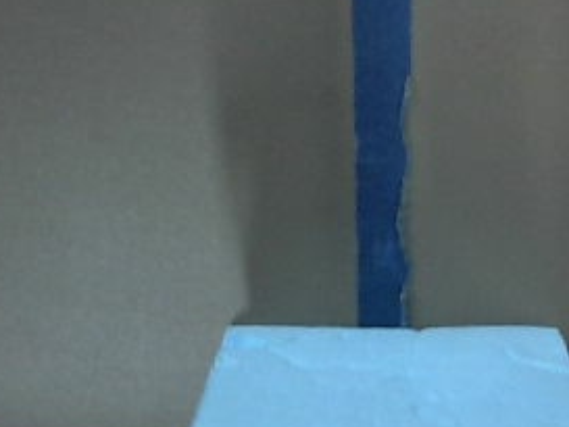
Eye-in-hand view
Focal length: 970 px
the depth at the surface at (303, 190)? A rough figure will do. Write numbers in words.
One hundred seventy-three millimetres.

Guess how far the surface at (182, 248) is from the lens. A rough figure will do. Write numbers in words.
One hundred eighty millimetres.

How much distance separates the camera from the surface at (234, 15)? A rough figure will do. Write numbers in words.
One hundred sixty-five millimetres.

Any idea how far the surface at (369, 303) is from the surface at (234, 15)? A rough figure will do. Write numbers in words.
Fifty-seven millimetres.

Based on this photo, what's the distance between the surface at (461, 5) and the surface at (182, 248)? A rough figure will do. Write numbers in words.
Sixty-seven millimetres.

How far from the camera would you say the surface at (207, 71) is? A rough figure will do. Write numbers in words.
One hundred sixty-nine millimetres.

